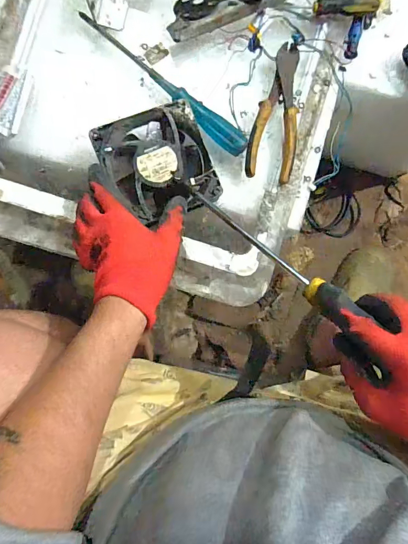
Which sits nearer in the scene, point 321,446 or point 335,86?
point 321,446

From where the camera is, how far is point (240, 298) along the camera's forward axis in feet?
1.514

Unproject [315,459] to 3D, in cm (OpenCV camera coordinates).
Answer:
(9.7, 16.1, 31.0)

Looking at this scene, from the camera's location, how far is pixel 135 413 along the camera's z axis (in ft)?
1.330

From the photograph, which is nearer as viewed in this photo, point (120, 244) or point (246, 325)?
point (120, 244)

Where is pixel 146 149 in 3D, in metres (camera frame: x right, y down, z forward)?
(-0.065, -0.139, 0.414)

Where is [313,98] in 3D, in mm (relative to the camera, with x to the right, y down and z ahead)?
(145, -227, 463)

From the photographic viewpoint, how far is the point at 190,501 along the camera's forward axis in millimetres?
264

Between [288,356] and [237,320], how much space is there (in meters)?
0.129

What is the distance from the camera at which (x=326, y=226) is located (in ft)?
2.540

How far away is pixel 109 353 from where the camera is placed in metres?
0.318

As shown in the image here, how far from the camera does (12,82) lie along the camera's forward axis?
435 millimetres

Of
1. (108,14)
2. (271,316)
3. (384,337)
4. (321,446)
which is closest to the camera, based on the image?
(384,337)

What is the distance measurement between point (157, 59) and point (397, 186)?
576mm

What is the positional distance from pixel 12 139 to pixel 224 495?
432 mm

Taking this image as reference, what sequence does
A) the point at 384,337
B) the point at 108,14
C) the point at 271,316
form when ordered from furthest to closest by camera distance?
the point at 271,316 > the point at 108,14 > the point at 384,337

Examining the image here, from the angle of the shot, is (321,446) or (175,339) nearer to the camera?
(321,446)

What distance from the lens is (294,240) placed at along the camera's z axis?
2.517ft

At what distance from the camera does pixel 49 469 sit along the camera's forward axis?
0.904 feet

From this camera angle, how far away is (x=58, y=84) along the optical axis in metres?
0.441

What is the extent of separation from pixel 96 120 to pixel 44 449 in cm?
35.8

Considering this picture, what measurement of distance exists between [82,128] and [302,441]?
0.418 m

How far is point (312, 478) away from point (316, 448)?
0.028 metres
